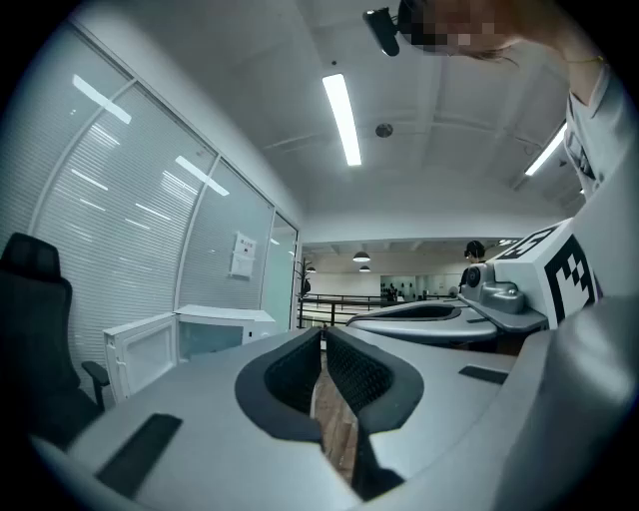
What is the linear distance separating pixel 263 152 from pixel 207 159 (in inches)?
39.40

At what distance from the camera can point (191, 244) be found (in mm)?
1022

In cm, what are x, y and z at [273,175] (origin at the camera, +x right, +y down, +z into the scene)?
(-75.9, -123.0, 214.0)

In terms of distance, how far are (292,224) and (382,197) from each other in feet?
6.095

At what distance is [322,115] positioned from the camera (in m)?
1.716

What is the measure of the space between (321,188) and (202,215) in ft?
8.808

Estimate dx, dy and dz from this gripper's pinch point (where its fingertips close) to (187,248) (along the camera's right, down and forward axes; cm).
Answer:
(-110.3, -9.9, 87.7)

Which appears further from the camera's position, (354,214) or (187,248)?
(354,214)

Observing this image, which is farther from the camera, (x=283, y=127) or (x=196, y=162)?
(x=283, y=127)

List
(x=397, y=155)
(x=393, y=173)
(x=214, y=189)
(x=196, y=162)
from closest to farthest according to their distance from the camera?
(x=196, y=162) → (x=214, y=189) → (x=397, y=155) → (x=393, y=173)

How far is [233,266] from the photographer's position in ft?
4.747

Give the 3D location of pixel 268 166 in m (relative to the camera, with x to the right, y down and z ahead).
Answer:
(-0.804, -1.317, 2.007)

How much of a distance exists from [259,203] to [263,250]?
0.635 metres

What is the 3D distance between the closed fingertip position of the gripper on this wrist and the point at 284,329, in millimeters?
2662

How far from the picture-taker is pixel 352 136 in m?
1.459

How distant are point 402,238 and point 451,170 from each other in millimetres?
2014

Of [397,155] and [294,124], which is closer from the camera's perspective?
[294,124]

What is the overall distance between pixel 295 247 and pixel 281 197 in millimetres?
994

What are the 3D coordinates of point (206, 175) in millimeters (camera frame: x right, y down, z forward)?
(-1077, -734, 1108)

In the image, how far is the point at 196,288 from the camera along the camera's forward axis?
3.425 ft

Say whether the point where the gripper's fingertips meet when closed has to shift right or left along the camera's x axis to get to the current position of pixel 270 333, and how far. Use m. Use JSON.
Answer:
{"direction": "left", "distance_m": 0.239}

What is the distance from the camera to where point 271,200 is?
2088 mm

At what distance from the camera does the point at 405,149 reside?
220.1 cm

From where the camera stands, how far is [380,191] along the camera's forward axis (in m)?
2.817

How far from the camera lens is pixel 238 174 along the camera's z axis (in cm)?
149.2

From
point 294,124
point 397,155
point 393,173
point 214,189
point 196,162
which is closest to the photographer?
point 196,162

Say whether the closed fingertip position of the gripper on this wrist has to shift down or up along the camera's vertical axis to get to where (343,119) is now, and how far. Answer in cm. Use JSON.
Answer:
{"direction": "up", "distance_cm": 147.9}
